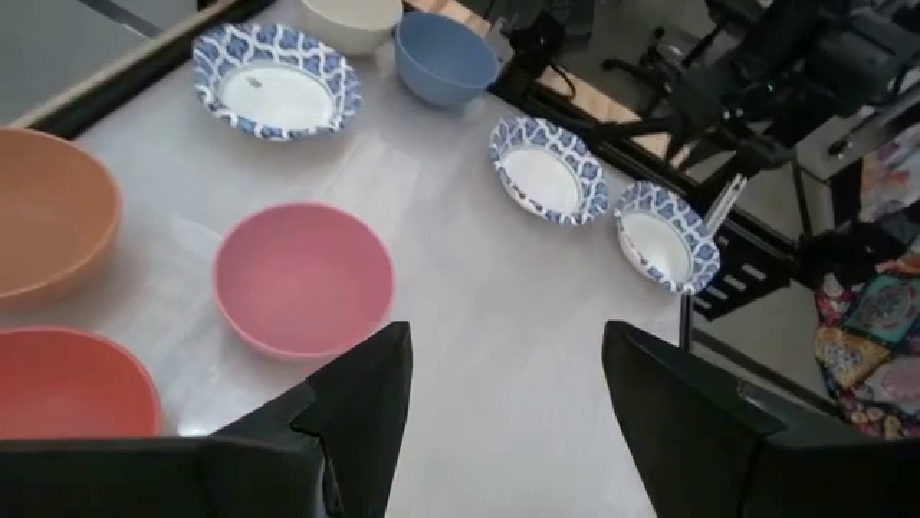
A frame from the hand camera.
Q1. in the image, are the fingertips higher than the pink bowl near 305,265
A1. no

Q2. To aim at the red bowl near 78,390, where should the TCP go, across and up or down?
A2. left by 29.1cm, down by 14.7cm

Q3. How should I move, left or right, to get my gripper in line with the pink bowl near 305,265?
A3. left

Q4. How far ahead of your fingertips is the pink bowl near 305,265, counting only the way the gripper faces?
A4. about 32.6cm

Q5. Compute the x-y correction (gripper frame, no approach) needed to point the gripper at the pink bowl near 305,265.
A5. left by 16.6cm, down by 10.2cm

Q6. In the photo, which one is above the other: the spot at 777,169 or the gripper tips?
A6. the spot at 777,169

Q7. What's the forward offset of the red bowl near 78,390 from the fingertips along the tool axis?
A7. about 18.4cm

